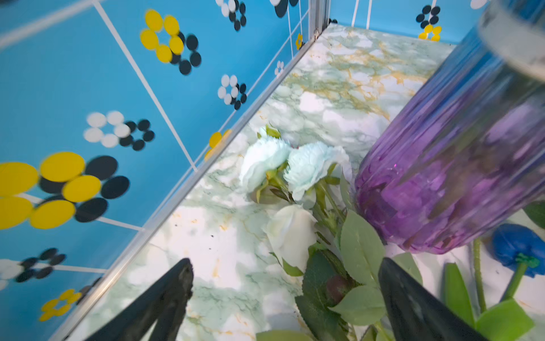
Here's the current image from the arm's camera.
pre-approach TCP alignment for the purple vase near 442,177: right by 0.101m and up by 0.025m
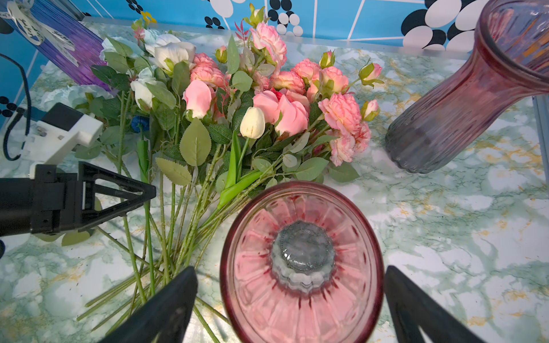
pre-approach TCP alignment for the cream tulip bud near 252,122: left by 0.050m and up by 0.017m
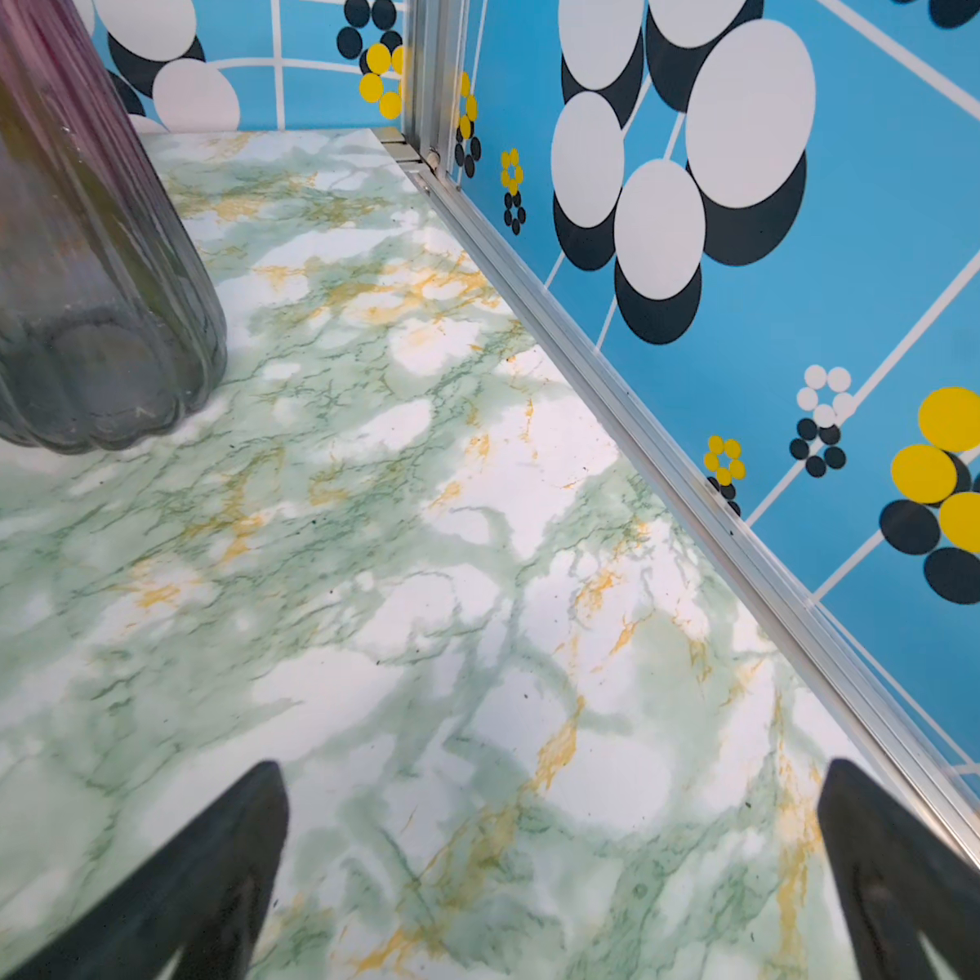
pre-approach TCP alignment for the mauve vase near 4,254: left by 0.176m and up by 0.070m
